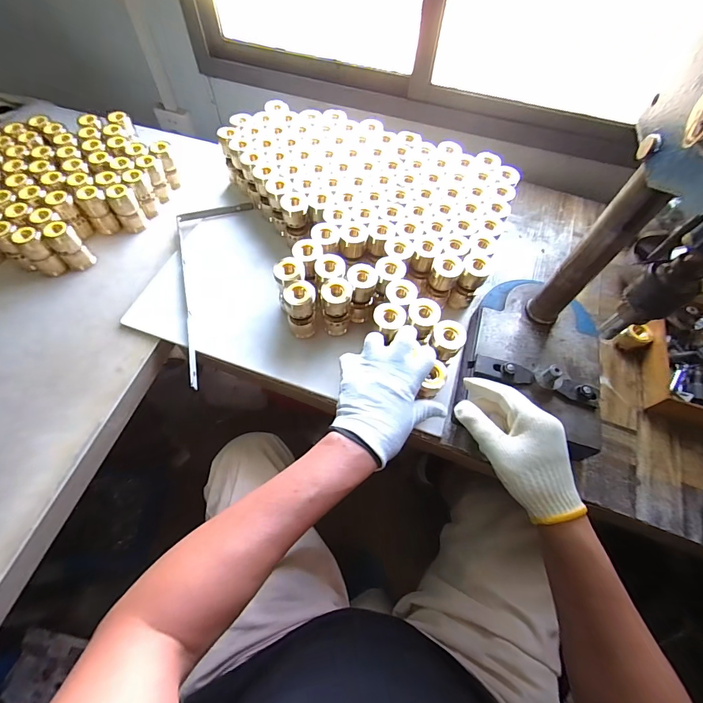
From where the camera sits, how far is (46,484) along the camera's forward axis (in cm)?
44.7

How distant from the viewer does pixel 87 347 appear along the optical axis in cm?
53.3

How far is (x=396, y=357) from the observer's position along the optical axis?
429 millimetres

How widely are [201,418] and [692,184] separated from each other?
1.261m

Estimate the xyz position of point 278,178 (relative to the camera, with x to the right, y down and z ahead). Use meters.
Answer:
(-0.119, -0.282, 0.598)

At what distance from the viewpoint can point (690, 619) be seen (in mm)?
788

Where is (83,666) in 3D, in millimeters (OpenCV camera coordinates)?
(-187, 220, 256)

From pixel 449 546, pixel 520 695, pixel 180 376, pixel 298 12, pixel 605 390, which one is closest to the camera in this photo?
pixel 520 695

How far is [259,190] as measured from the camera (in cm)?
61.1

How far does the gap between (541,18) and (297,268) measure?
665 millimetres

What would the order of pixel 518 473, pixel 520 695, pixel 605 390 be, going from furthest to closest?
pixel 605 390, pixel 520 695, pixel 518 473

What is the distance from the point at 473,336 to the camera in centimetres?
55.0

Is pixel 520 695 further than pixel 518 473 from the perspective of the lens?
Yes

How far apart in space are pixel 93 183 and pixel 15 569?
1.856 ft

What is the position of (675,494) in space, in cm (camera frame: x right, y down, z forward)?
(42.8, 18.9, 48.3)

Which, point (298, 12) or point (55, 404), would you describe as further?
point (298, 12)

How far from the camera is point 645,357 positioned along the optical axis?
559 millimetres

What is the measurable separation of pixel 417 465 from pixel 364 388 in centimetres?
83.5

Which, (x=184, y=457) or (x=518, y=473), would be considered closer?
(x=518, y=473)

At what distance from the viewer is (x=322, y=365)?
533mm

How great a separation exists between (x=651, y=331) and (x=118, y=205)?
0.864 meters

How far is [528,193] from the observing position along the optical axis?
0.735 metres

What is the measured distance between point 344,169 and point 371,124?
0.436 ft
